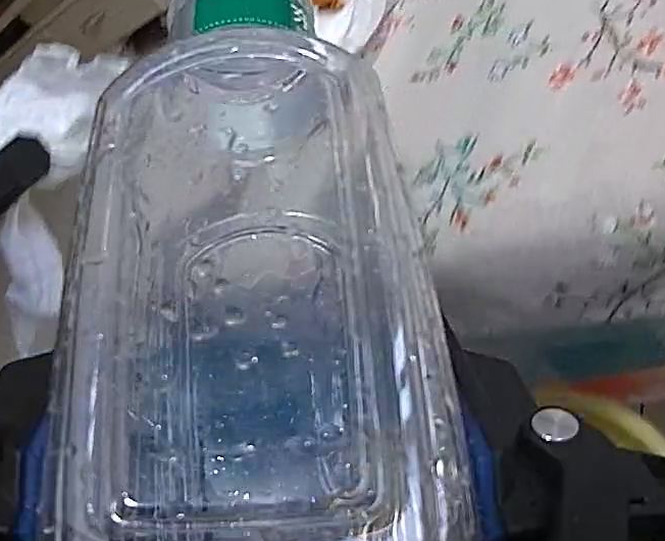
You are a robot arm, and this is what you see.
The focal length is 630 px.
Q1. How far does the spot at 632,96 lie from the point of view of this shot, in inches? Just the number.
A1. 7.1

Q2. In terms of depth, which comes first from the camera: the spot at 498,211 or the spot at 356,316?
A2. spot at 356,316

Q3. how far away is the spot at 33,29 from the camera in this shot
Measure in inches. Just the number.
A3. 73.3

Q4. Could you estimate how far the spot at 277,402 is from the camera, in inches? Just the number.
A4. 3.3

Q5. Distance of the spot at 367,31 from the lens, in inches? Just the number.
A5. 11.8

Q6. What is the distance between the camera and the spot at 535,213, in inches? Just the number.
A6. 7.4

